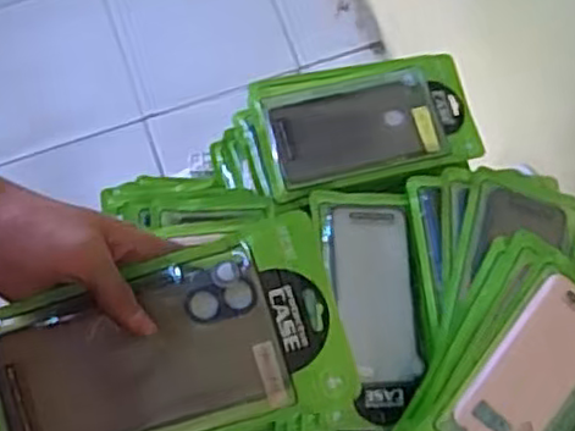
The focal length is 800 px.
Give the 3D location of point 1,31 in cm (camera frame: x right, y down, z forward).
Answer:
(-54.0, -34.8, 149.9)

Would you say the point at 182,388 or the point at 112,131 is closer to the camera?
the point at 182,388

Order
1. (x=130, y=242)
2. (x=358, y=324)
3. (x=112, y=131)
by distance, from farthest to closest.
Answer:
1. (x=112, y=131)
2. (x=358, y=324)
3. (x=130, y=242)

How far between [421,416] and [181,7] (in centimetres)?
106.4

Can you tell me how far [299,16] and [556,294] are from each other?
0.981 m

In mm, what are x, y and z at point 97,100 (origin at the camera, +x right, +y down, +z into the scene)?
(-352, -212, 1471)

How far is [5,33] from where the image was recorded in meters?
1.501

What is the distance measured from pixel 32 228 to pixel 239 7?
45.96 inches

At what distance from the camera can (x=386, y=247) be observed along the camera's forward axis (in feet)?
2.380

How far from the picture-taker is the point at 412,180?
73.1 centimetres

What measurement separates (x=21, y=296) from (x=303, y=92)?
391 millimetres

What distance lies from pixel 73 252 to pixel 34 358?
81 mm

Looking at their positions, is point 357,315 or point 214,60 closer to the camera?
point 357,315

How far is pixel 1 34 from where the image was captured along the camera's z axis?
1499 mm

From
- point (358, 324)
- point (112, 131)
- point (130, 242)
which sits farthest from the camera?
point (112, 131)

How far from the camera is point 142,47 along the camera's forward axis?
149.2cm

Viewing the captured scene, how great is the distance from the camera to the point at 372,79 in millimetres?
774

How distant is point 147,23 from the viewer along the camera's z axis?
1.504 metres

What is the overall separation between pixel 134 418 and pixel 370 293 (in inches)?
12.17

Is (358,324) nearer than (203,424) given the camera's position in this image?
No

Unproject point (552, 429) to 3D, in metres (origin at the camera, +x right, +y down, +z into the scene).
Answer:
(0.214, 0.173, 0.650)

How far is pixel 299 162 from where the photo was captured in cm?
74.1

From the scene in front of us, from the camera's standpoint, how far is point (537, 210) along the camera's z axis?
28.25 inches
